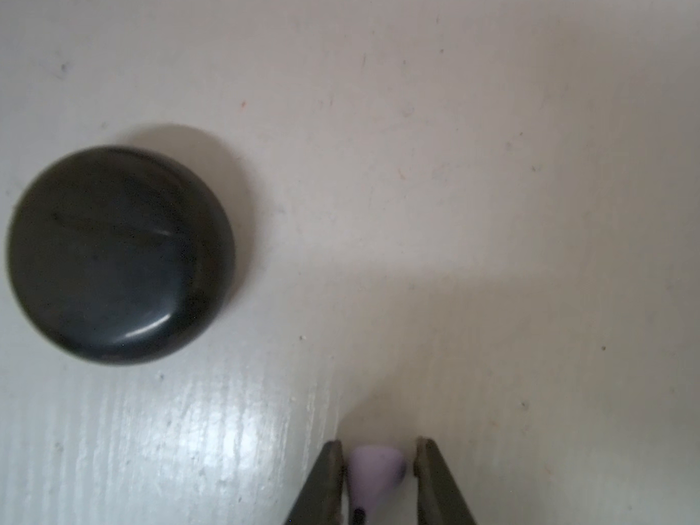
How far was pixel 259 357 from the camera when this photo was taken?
9.8cm

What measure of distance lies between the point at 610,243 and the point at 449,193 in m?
0.048

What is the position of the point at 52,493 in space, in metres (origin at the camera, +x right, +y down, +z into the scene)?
(-0.080, 0.059, 0.101)

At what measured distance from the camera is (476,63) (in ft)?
0.307

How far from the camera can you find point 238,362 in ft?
0.322

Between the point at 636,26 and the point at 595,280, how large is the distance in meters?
0.069

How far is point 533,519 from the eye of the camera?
0.310 ft

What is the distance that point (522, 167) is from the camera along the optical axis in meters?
0.093

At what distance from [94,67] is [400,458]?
129 mm

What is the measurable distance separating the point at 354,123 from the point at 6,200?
9.6 cm

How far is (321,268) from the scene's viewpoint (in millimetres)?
96

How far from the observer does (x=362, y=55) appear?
95 mm

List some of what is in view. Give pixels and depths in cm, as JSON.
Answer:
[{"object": "lilac earbud", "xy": [374, 471], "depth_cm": 9.1}, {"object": "closed black case", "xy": [120, 254], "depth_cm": 8.2}]

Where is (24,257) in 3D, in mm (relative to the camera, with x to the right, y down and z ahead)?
(-72, -1, 84)

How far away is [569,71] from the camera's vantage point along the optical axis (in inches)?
3.63
